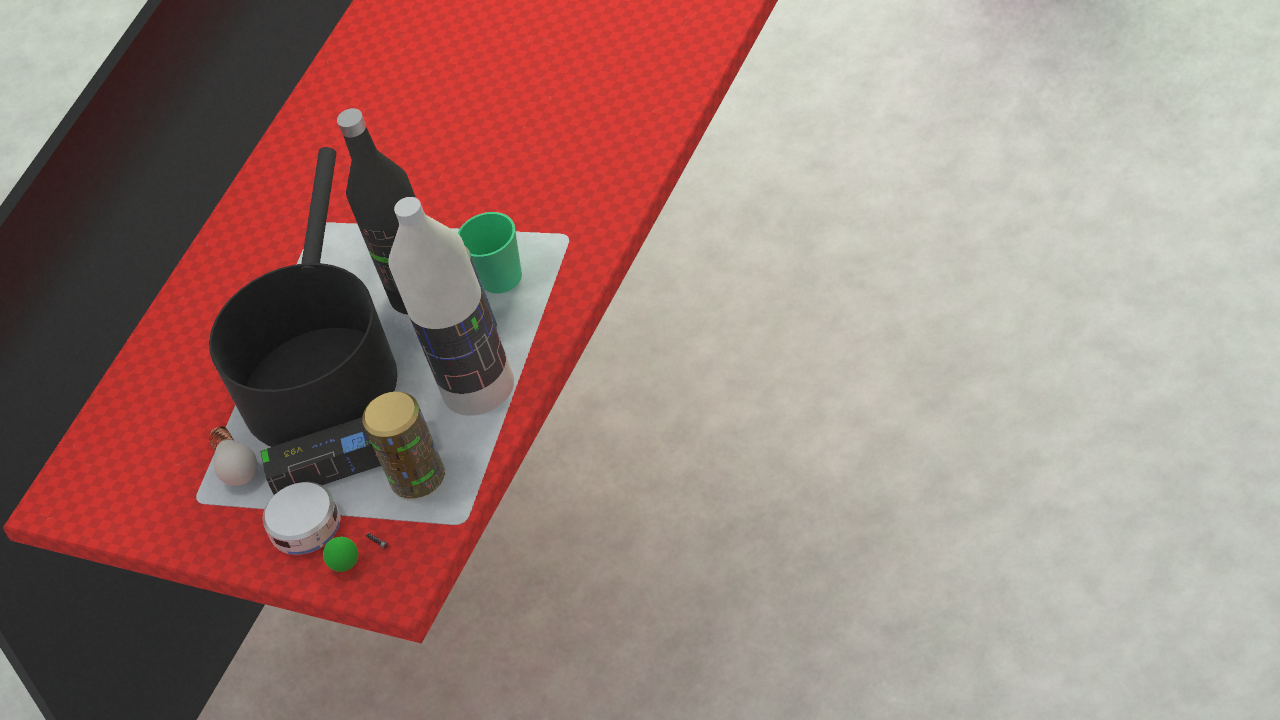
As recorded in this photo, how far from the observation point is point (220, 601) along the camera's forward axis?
431.5 centimetres

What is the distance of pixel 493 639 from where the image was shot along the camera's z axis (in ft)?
14.088

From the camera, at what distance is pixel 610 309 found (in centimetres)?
466.1

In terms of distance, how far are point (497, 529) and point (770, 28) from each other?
41.53 inches

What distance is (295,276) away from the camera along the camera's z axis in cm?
367.3

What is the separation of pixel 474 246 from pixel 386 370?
0.203m

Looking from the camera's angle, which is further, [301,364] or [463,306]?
[301,364]

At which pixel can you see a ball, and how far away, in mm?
[340, 554], 3458 mm

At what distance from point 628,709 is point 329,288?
82.1 cm

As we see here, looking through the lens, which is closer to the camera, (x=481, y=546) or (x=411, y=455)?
(x=411, y=455)

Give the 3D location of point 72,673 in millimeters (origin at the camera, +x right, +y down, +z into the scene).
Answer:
(-742, 410, 4018)

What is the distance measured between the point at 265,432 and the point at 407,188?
332mm

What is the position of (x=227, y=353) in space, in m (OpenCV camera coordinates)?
(-0.491, -0.008, 3.656)

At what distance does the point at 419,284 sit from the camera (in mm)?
3430

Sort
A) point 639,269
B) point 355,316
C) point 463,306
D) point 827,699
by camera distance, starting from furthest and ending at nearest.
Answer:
point 639,269, point 827,699, point 355,316, point 463,306

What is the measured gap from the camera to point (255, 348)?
3.710 metres

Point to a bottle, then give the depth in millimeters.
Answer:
(449, 312), 3468 millimeters

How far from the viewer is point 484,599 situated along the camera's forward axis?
434.4cm

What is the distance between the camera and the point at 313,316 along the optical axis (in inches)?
146.61
